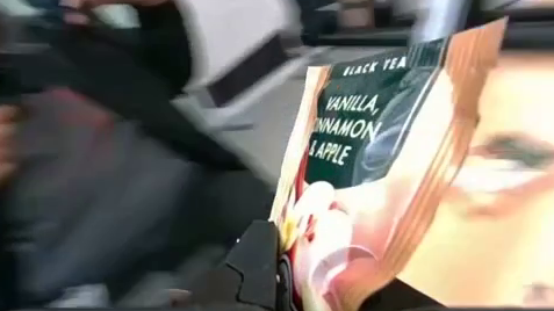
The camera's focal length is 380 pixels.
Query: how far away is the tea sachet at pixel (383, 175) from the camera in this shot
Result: Its depth is about 7.2 cm.
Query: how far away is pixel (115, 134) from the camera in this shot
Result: Its depth is about 58.0 cm.
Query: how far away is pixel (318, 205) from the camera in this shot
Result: Its depth is about 8.5 cm.
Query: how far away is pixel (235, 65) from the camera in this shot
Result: Its depth is about 229.7 cm.
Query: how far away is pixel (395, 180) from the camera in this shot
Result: Its depth is about 7.0 cm.
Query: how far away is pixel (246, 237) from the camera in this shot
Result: Its depth is about 8.9 cm.
